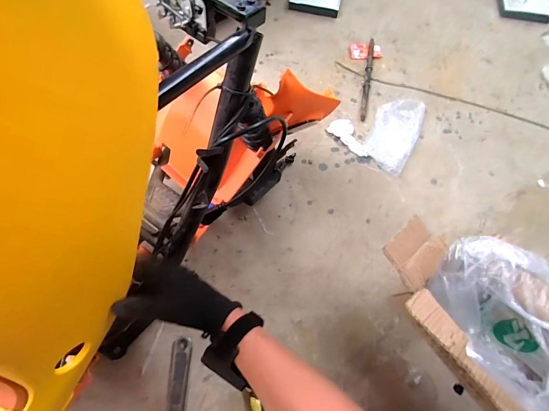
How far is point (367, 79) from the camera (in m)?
0.910
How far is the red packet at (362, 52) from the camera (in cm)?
96.5
